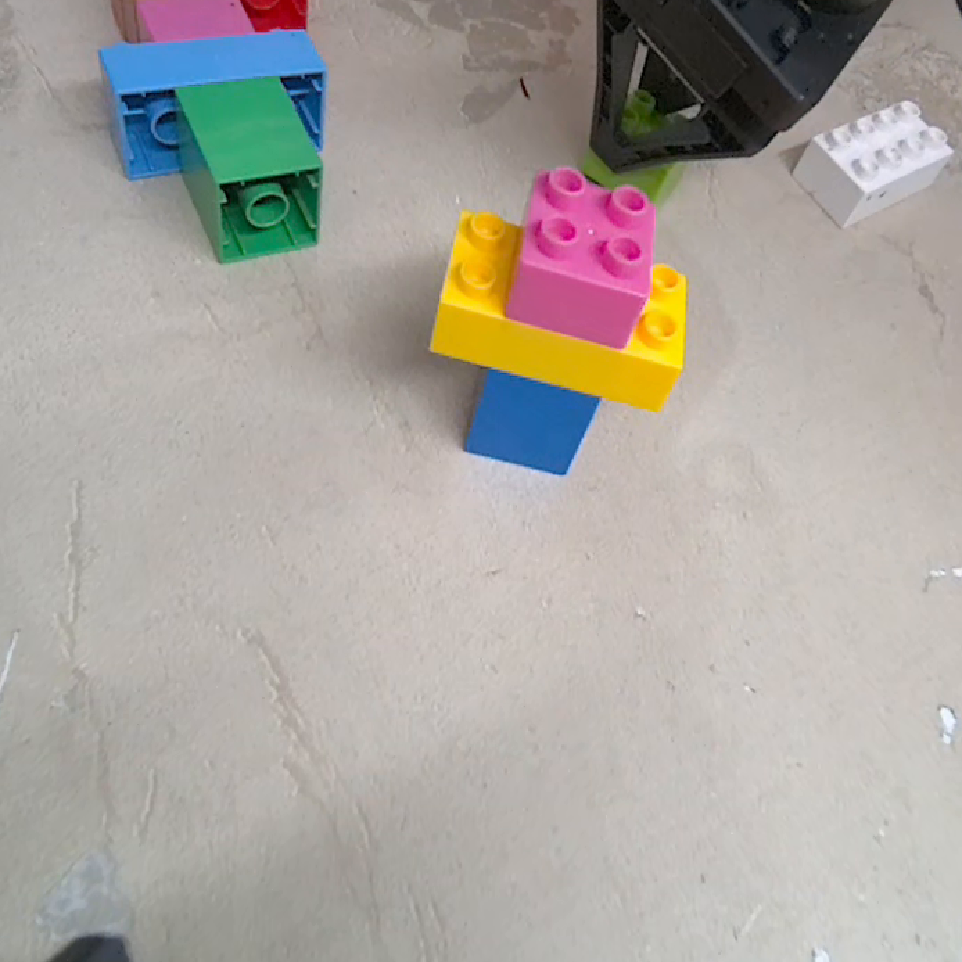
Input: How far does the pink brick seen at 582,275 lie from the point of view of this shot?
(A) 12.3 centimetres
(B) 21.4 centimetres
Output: B
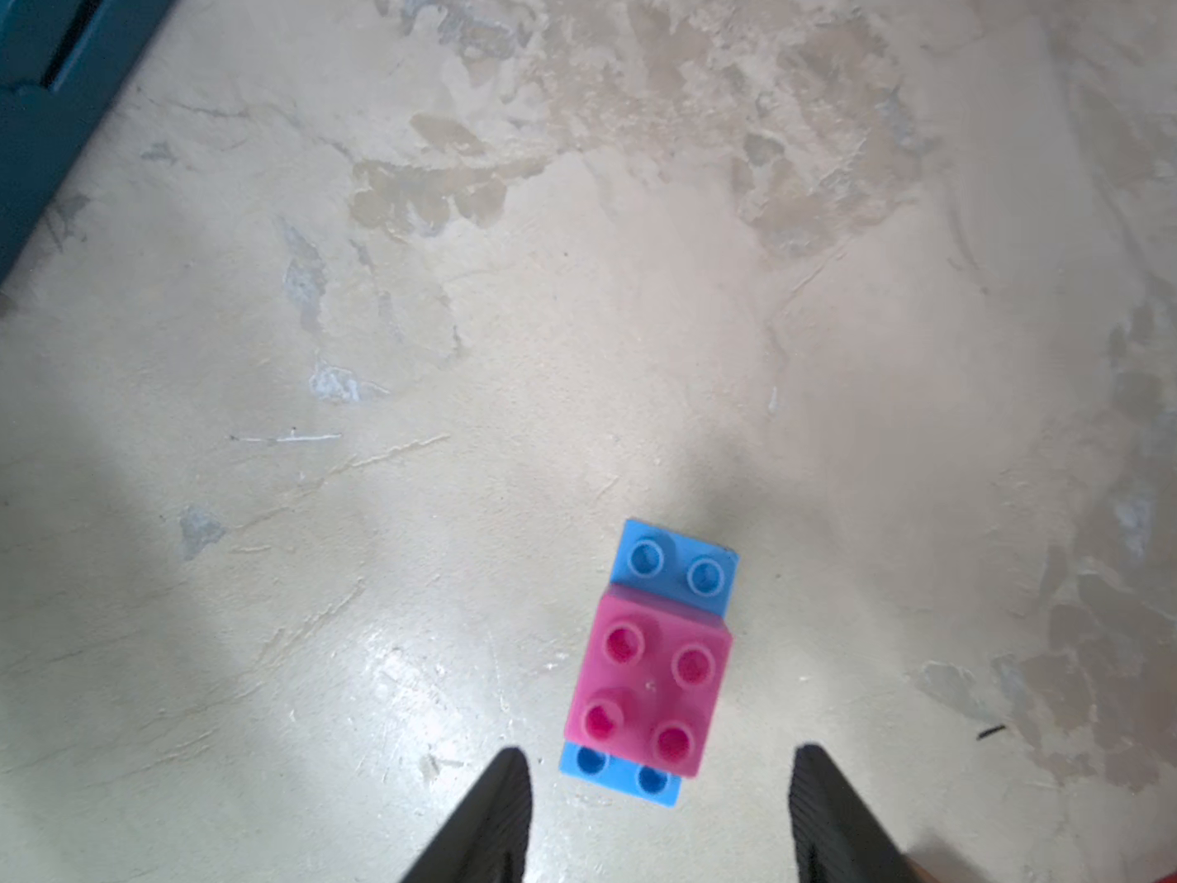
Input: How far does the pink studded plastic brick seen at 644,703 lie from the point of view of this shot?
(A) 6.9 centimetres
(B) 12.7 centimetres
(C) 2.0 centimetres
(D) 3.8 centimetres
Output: B
